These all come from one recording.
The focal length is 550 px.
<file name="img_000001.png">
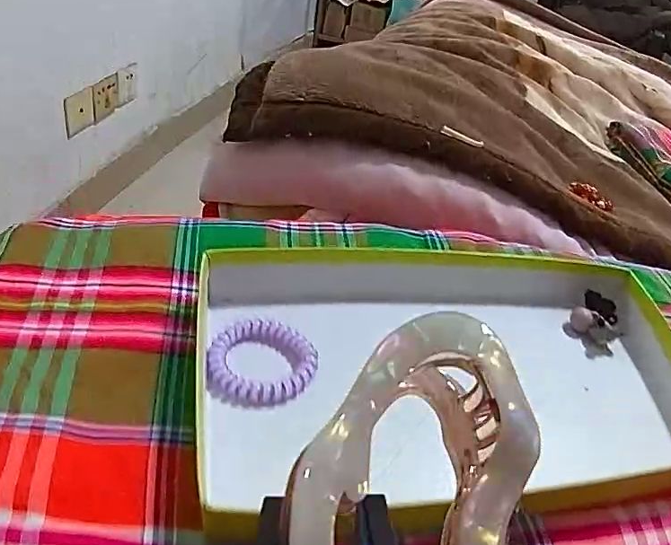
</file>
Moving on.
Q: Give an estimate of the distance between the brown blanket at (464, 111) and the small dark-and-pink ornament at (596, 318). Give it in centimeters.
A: 30 centimeters
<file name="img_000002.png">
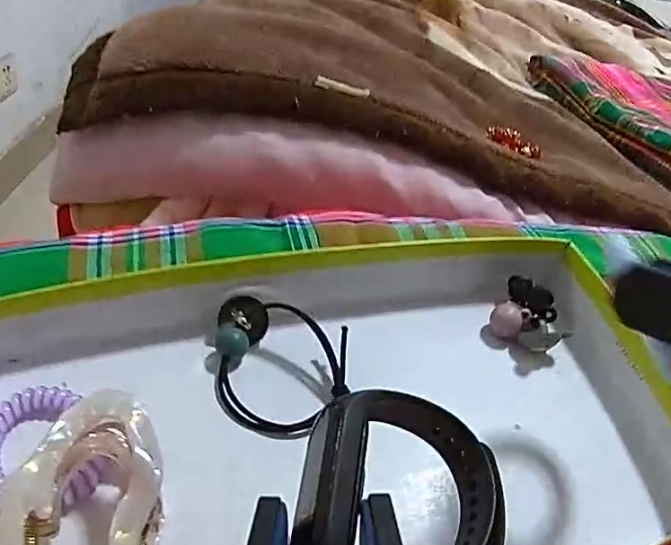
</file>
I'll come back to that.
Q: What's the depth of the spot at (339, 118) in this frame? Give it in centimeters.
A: 39 centimeters
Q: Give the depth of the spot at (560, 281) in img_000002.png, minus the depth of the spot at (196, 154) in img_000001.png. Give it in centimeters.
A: -122 centimeters
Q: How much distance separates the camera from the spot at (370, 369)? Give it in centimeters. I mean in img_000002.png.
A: 22 centimeters
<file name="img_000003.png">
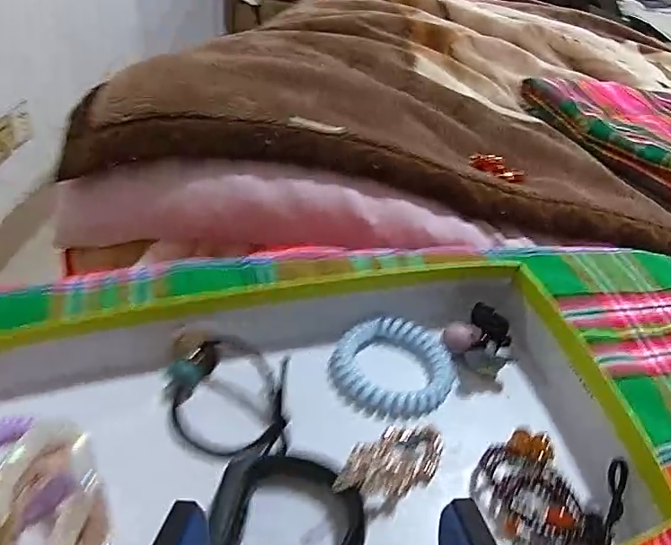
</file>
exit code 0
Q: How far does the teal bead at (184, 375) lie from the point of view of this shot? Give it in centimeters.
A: 23 centimeters
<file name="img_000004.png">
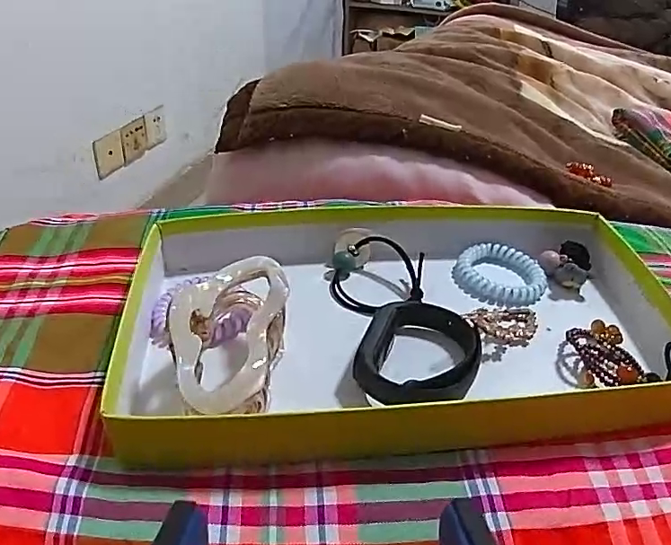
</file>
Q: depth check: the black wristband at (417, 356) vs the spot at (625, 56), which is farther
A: the spot at (625, 56)
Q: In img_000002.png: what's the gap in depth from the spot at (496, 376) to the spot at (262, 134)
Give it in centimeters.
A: 15 centimeters
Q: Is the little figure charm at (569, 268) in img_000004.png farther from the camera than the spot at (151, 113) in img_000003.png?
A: no
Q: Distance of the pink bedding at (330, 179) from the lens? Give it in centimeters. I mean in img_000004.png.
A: 51 centimeters
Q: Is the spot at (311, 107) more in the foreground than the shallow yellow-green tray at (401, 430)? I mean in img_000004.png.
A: no
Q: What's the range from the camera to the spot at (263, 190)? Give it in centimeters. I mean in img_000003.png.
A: 40 centimeters
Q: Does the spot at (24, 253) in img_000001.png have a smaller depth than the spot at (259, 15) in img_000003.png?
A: yes
